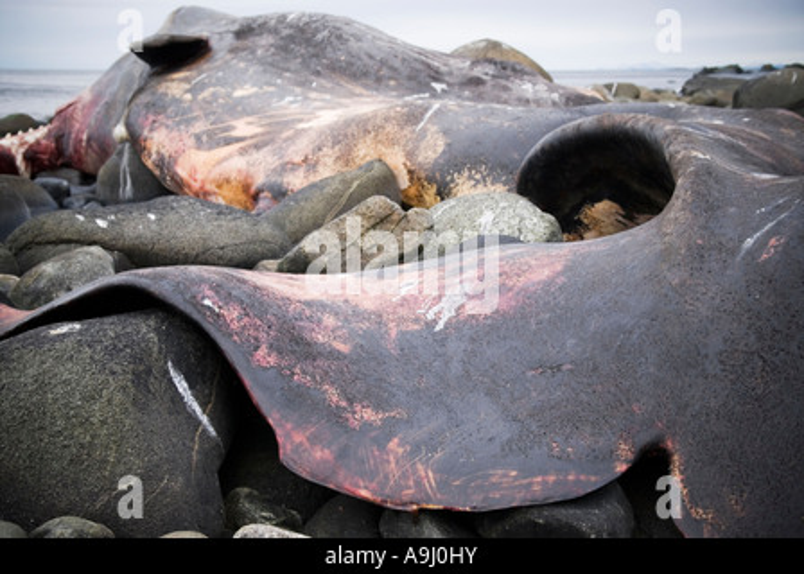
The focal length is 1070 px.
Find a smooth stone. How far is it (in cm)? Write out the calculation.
Position in the image: (157, 235)
Endpoints: (17, 232), (286, 239)
Size in the image = sqrt((286 - 17)^2 + (239 - 232)^2) = 269 px
Real size: about 84.6 cm
Depth = focal length * real size / size in the image = 1070 * 84.6 / 269 = 336.5 cm
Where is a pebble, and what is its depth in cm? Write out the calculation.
Position in the image: (72, 530)
Endpoints: (31, 531), (113, 533)
Size in the image = sqrt((113 - 31)^2 + (533 - 531)^2) = 82 px
Real size: about 15.5 cm
Depth = focal length * real size / size in the image = 1070 * 15.5 / 82 = 202.3 cm
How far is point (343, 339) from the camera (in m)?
2.283
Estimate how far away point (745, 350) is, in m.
2.141
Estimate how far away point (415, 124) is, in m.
4.008
